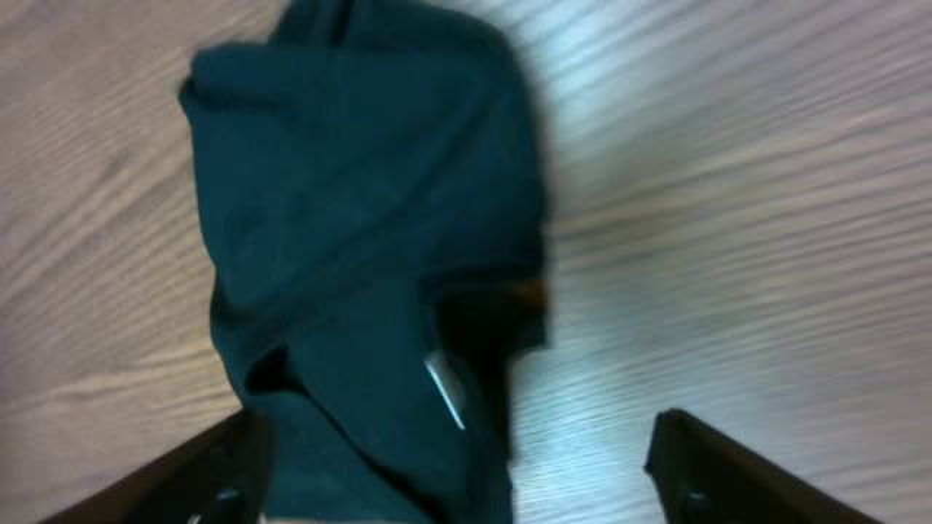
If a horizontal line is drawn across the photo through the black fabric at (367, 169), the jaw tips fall below it.
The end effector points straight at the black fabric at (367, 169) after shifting 2in to the left and 1in up.
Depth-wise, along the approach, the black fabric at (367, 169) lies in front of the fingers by 6in.
